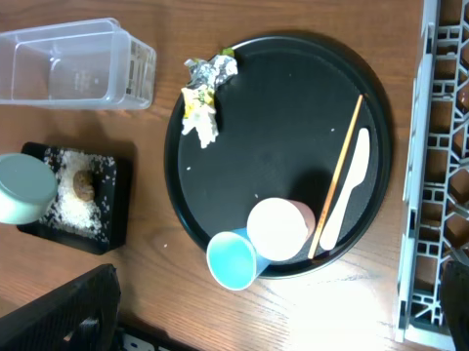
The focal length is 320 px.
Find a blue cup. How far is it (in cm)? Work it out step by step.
Pixel: (237, 264)
Endpoints: (216, 235), (251, 282)
Span in the image = √((251 − 216)² + (282 − 235)²) = 59 px
True span ≈ 7.5 cm
Distance from the camera = focal length × true span ÷ span in the image = 320 × 7.5 ÷ 59 = 40.7 cm
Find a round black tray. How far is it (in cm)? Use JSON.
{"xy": [285, 102], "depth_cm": 47.7}
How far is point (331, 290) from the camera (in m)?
0.45
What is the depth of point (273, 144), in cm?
48.3
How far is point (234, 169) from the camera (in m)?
0.51
